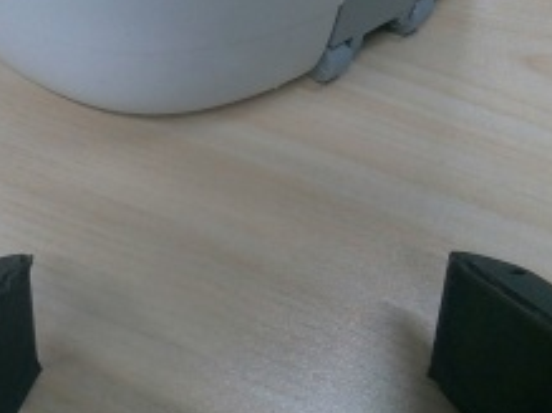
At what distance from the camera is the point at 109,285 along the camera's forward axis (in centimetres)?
10.9

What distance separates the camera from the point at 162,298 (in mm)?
109

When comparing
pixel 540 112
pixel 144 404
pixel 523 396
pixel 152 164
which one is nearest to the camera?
pixel 523 396

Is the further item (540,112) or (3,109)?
(540,112)

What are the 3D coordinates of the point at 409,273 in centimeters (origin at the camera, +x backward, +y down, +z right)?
(-12.1, 1.4, 2.7)

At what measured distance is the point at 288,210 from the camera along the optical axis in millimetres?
126

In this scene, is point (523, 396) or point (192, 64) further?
point (192, 64)

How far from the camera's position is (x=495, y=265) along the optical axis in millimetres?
88

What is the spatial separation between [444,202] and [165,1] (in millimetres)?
75

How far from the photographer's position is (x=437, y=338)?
92 millimetres

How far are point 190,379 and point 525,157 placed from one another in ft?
0.314

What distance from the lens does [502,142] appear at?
0.145 m

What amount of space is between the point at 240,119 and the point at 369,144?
32mm

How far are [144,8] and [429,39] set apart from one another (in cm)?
9.0

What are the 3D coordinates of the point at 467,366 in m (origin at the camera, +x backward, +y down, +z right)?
(-0.085, 0.024, 0.028)

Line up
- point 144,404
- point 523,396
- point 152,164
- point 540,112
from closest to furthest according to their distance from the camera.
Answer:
point 523,396
point 144,404
point 152,164
point 540,112

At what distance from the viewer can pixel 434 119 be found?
0.146 meters

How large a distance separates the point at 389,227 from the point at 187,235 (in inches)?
1.75

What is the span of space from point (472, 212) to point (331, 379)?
0.171 feet

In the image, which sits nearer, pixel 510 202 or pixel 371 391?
pixel 371 391

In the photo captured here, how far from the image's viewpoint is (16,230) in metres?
0.113

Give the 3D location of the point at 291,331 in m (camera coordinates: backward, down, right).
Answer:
(-0.110, 0.025, 0.003)

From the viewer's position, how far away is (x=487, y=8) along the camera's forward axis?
6.80 inches
